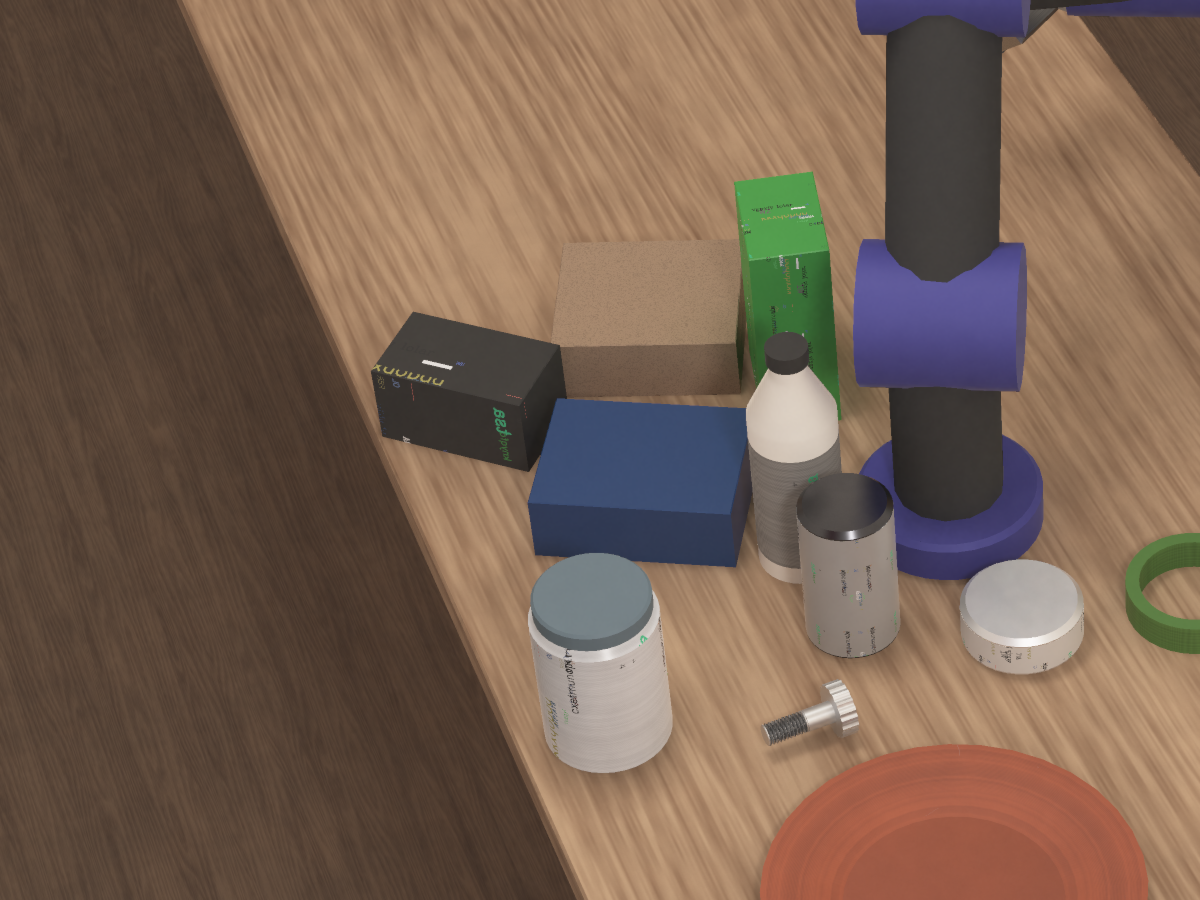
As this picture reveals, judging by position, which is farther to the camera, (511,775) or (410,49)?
(511,775)

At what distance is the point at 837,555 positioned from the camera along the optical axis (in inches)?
103.99

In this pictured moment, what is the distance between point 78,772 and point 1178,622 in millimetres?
1286

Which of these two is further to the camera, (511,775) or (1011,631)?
(511,775)

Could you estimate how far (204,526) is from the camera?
382.9 centimetres

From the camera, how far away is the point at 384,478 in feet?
12.649

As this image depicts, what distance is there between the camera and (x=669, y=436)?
281.8 centimetres

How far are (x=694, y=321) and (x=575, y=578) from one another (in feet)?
1.200

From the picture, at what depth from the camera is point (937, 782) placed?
8.549 feet

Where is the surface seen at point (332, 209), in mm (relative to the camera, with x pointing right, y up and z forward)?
(-214, 193, 3133)

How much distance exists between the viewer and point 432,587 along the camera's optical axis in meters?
3.736

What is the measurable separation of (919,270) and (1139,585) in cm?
27.6

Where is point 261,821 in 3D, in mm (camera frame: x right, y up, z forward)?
(-306, -336, 3534)

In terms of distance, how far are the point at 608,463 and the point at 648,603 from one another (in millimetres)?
239

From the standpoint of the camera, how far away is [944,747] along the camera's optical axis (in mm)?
2620

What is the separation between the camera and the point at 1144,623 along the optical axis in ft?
8.829

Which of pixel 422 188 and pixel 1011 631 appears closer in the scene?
pixel 1011 631

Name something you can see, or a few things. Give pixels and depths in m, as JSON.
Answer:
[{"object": "jar", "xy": [600, 663], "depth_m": 2.576}, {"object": "can", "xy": [1022, 616], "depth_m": 2.679}]
